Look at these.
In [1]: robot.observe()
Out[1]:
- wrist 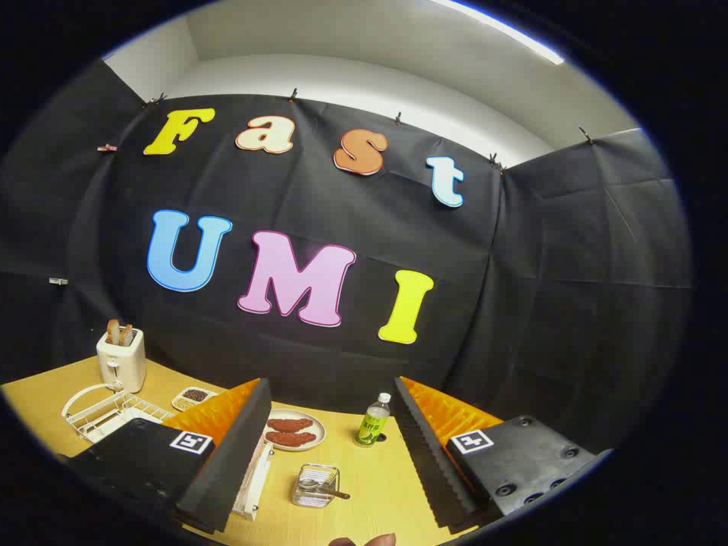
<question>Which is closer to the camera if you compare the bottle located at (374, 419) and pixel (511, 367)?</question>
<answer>The bottle located at (374, 419).</answer>
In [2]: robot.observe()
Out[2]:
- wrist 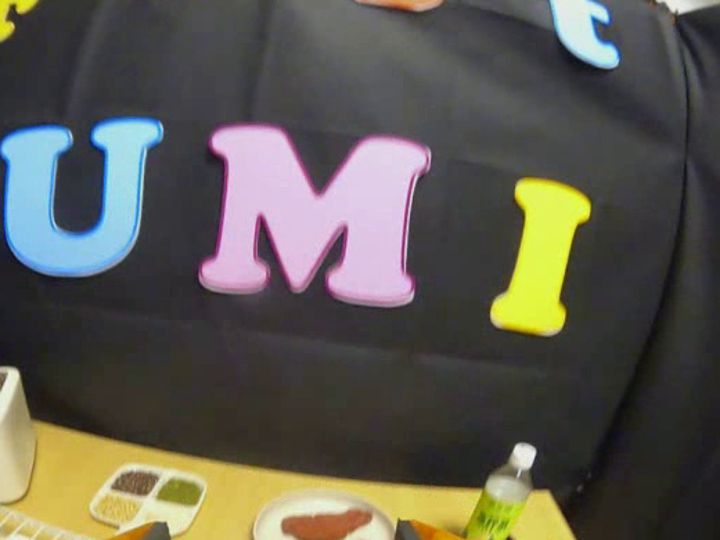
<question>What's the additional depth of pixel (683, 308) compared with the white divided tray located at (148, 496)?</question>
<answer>226 mm.</answer>
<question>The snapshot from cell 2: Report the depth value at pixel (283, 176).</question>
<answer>680 mm.</answer>
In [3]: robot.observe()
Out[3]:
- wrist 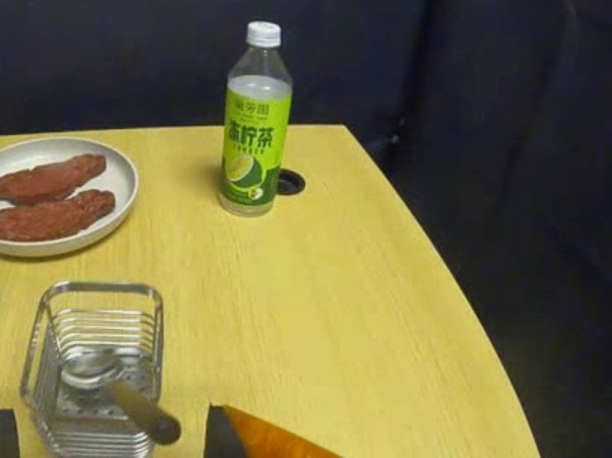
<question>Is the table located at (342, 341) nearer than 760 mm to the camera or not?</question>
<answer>Yes.</answer>
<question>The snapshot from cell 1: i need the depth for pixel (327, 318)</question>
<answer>780 mm.</answer>
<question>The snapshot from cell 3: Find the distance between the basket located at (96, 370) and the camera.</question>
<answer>278 mm.</answer>
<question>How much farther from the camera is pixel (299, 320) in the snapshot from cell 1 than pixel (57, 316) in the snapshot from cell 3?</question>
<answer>497 mm.</answer>
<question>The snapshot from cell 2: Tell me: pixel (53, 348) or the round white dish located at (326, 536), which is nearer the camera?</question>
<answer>The round white dish located at (326, 536).</answer>
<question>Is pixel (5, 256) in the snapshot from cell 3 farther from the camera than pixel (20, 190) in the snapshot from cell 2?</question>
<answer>No.</answer>
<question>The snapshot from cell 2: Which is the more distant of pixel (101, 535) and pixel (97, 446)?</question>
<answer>Pixel (97, 446).</answer>
